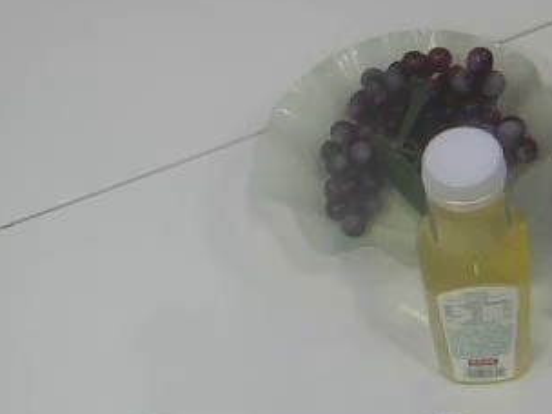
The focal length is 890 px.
From the camera's viewpoint, the farther of pixel 411,296 and pixel 117,155 is pixel 117,155.
From where the picture was taken, pixel 534,147 is about 25.0 inches away.
The vector from pixel 129,276 to pixel 411,296 has a length of 8.8 inches.
As the crow flies, pixel 534,147 to pixel 137,62 is 15.4 inches.
The distance separating pixel 240,184 and pixel 117,155 is roughly 4.9 inches.
Pixel 137,62 is at a depth of 33.3 inches.
Out of pixel 307,387 and pixel 129,276, closest to the camera is pixel 307,387.
